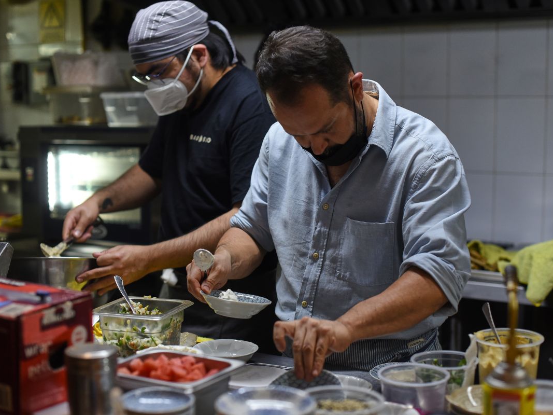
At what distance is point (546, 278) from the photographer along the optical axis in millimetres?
2567

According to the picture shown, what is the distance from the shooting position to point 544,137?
3.09 m

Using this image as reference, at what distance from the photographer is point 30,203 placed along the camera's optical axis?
11.8ft

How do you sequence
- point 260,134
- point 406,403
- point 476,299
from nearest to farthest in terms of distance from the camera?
point 406,403 < point 260,134 < point 476,299

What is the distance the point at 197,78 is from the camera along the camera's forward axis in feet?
8.02

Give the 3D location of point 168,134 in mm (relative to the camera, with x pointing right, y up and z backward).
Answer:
(-419, 283, -2609)

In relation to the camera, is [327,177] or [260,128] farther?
[260,128]

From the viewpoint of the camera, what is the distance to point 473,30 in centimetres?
319

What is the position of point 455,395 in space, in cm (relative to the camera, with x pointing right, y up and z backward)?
(36, -37, -133)

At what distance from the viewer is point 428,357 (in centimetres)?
145

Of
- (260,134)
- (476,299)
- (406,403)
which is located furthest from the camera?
(476,299)

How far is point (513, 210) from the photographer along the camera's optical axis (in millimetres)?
3195

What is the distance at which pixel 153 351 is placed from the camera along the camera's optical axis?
142 centimetres

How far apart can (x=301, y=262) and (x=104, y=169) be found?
6.51ft

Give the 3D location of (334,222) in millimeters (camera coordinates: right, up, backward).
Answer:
(152, -41, -1774)

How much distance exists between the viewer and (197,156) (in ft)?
7.97

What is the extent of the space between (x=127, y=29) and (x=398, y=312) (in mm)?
3070

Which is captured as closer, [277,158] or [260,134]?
[277,158]

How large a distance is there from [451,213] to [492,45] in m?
1.84

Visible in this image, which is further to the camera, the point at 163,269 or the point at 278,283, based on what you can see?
the point at 163,269

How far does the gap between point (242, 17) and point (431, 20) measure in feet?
3.37

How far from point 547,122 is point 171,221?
179 centimetres

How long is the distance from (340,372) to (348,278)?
292 mm
